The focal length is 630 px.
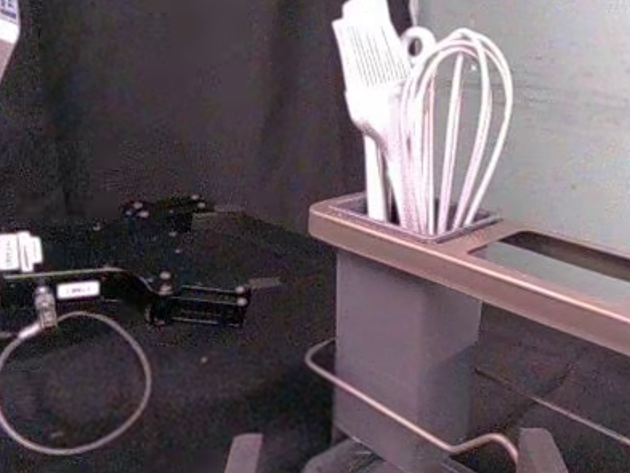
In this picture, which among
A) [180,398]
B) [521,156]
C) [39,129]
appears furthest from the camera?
[521,156]

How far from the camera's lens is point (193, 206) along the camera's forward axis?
418mm

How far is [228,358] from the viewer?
1.557ft

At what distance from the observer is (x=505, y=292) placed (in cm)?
22.2

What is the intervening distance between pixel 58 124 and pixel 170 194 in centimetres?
16.9

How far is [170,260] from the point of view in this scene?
0.372m

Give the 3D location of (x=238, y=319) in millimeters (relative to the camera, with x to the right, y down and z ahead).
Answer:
(-44, 48, 367)

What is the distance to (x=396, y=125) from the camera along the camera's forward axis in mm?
269

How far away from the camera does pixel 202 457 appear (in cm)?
37.3

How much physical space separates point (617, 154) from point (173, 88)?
55.0cm

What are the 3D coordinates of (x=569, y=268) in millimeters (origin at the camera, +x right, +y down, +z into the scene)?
(329, 41, 799)

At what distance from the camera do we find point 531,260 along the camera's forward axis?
837 millimetres

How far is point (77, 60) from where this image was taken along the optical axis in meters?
0.744

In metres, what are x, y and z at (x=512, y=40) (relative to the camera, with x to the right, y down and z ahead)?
(0.251, -0.250, 0.785)

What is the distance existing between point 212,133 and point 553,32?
1.484ft

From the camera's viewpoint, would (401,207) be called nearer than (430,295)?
No

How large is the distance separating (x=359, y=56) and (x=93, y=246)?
7.80 inches

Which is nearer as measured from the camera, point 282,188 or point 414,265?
point 414,265

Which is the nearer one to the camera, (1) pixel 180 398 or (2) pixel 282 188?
(1) pixel 180 398

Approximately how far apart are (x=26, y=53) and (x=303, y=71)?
0.342 metres

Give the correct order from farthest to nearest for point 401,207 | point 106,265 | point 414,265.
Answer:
1. point 106,265
2. point 401,207
3. point 414,265

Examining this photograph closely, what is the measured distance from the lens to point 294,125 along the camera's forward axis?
0.886 metres

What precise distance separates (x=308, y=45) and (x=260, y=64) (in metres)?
0.072
